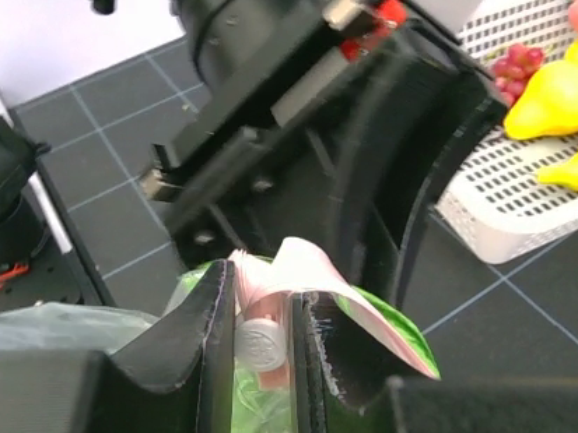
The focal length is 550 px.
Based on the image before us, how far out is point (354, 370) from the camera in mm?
80

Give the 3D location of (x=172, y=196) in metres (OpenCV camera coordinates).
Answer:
(-0.036, -0.006, 0.170)

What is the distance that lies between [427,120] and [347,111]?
44 mm

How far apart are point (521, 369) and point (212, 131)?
0.349 meters

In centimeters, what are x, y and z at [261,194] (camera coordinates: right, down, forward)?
(-0.8, -0.6, 16.2)

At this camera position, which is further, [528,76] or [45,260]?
[528,76]

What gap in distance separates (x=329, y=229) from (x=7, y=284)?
0.436 meters

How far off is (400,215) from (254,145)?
5.6cm

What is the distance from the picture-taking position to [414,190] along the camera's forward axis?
0.176m

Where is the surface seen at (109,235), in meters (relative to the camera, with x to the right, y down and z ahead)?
(-0.176, 0.018, 0.531)

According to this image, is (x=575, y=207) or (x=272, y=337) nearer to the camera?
(x=272, y=337)

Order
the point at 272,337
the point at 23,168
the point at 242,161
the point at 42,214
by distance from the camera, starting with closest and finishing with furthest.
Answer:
the point at 272,337, the point at 242,161, the point at 23,168, the point at 42,214

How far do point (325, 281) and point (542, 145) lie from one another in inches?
19.74

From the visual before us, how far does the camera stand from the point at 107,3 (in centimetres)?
22.3

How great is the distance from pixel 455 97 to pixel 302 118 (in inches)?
2.22

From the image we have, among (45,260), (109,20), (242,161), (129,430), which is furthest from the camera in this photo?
(109,20)

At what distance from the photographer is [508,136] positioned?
566mm

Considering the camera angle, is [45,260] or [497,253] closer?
[497,253]

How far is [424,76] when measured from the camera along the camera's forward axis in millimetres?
134

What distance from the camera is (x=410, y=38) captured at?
13.3cm

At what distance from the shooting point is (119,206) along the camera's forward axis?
0.556 metres

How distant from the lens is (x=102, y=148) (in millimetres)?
614

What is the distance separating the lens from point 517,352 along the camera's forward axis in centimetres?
42.4
